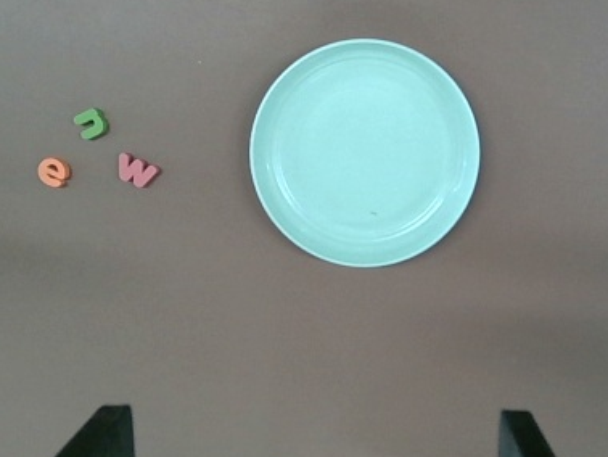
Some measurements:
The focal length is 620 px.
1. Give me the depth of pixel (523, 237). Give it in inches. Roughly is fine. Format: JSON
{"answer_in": 22}
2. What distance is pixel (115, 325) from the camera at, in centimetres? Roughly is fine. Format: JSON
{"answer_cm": 63}
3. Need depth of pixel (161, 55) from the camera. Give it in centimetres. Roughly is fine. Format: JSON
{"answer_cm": 56}
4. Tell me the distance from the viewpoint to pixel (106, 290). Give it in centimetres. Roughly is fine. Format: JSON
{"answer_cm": 62}
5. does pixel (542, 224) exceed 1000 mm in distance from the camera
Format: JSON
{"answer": false}
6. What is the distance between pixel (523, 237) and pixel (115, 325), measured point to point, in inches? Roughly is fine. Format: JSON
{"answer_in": 16}
